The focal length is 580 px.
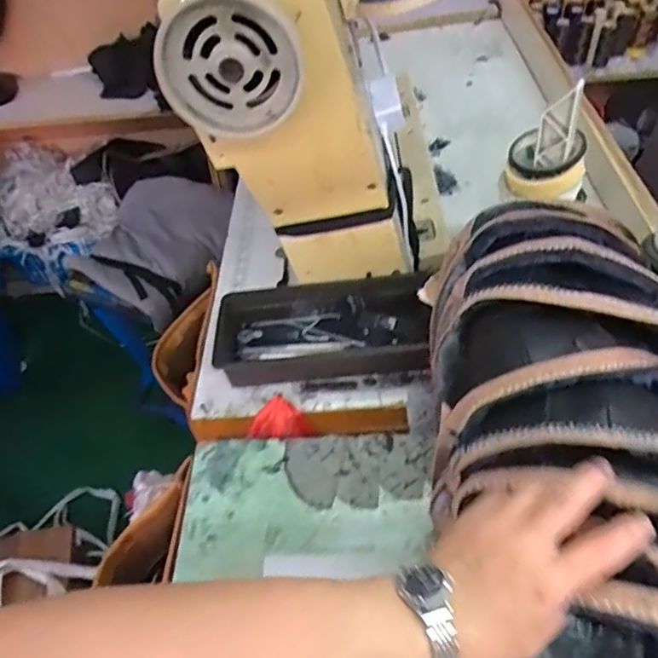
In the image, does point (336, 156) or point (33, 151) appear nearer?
point (336, 156)

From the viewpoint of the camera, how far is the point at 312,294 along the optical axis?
0.727 m

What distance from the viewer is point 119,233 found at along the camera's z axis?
4.550 ft

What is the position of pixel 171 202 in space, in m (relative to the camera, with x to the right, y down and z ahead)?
(-0.422, -0.339, 1.560)

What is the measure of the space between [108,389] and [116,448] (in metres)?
0.175

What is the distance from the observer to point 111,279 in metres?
1.311

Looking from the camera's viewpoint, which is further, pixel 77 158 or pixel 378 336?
pixel 77 158

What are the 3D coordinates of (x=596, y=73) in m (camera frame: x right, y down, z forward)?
(0.686, -0.655, 1.494)

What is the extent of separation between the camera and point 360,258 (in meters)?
0.682

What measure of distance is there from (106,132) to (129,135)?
7.9cm

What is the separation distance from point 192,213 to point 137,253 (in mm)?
289

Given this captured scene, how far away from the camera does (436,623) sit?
312mm

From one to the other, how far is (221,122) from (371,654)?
424 millimetres

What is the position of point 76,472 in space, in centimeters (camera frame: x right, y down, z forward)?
(-69.3, 39.4, 159.6)

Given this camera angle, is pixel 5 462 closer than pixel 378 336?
No

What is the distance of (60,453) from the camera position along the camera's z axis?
1.585 m

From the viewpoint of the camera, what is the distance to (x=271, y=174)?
57.9 cm

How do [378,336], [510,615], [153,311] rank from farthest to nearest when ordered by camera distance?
[153,311], [378,336], [510,615]

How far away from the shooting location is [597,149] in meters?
0.818

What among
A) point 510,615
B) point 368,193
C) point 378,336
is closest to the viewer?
point 510,615

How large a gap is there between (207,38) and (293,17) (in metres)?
0.069

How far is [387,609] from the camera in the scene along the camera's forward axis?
12.15 inches

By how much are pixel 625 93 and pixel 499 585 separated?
161.2 cm
